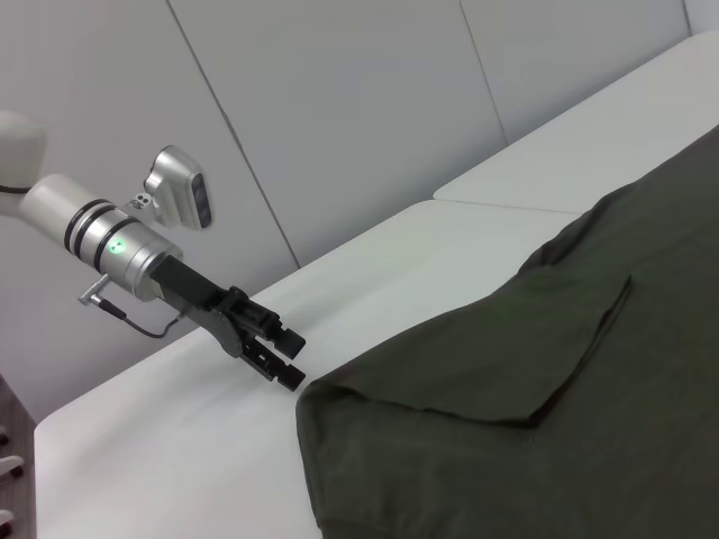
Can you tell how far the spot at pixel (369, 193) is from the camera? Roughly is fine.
1042 mm

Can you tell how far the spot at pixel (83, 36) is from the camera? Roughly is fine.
856 mm

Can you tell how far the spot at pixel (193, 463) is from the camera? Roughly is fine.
592 mm

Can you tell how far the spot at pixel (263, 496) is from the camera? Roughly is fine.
503 mm

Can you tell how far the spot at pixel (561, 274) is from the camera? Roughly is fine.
606 mm

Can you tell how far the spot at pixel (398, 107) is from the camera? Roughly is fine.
1033 mm

